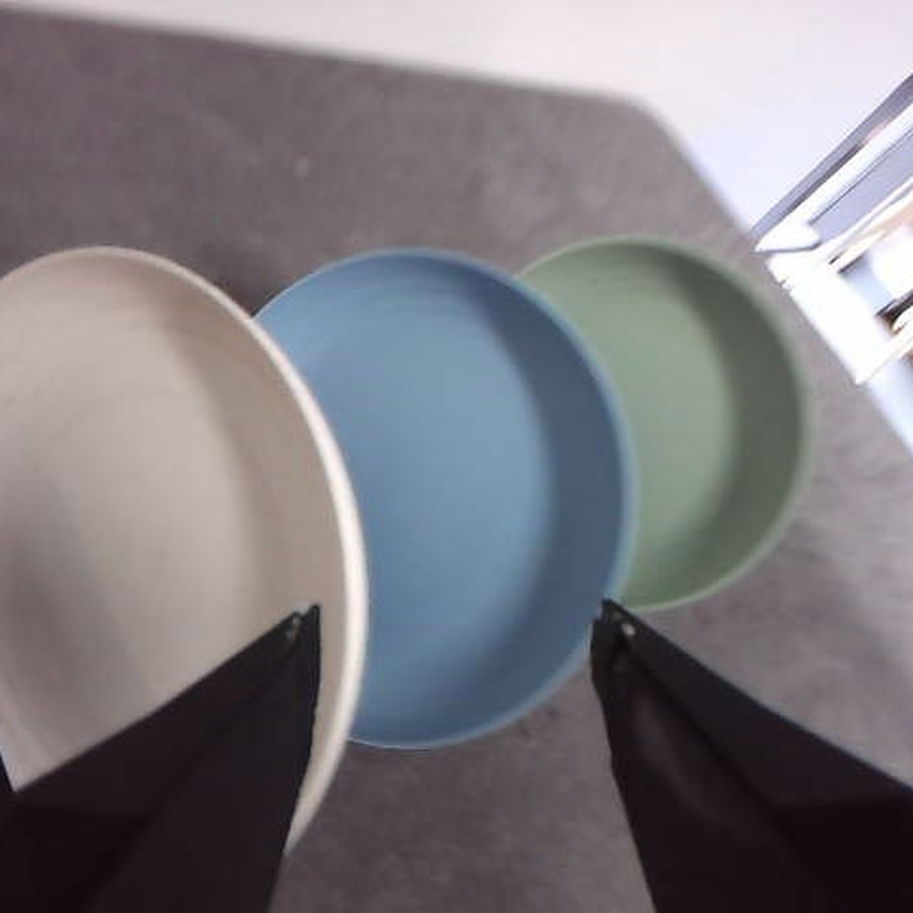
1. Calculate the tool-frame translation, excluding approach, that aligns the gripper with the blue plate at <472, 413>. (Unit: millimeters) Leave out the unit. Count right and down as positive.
6, 38
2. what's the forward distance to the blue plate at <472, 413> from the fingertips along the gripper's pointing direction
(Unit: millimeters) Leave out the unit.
233
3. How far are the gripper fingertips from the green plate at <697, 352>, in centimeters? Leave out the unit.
35.8
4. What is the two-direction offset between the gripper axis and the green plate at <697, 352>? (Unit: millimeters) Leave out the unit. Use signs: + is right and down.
126, 36
